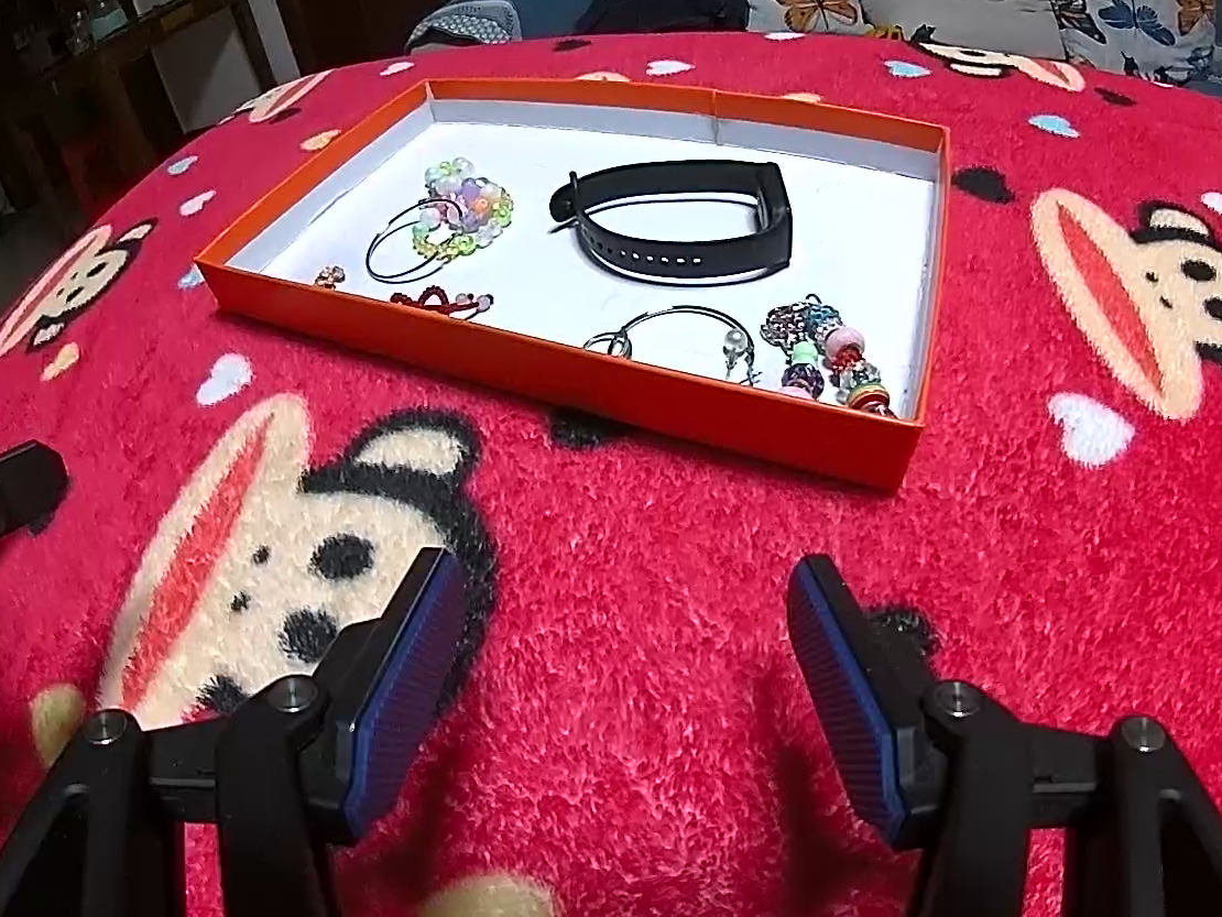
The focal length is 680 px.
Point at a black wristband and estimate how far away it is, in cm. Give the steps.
Location: (663, 261)
Edge pixels: (576, 227), (790, 214)
Span in pixels = √((790 - 576)² + (227 - 214)²) = 214 px
True span ≈ 8.2 cm
Distance from the camera = focal length · true span / span in pixels = 680 · 8.2 / 214 = 26.1 cm
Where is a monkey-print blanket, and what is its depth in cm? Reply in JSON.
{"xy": [1146, 315], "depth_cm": 21.0}
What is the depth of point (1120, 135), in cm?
30.9
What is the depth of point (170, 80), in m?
2.295
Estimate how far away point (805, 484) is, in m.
0.185
